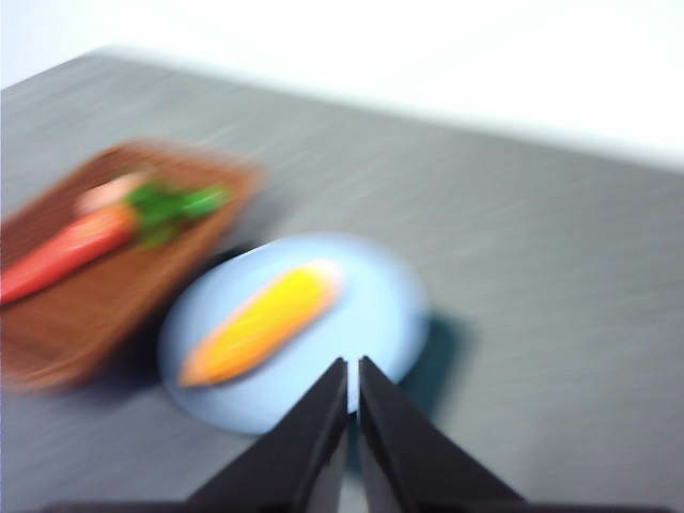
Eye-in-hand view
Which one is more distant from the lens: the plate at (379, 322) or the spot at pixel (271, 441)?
the plate at (379, 322)

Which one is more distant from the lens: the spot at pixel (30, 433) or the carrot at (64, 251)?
the carrot at (64, 251)

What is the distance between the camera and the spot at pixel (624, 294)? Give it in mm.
about 476 mm

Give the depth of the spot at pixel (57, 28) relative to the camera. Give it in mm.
about 915 mm

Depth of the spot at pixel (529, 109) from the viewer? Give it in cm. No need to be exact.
about 68 cm

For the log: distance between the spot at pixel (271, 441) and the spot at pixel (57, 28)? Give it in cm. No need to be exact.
about 110 cm

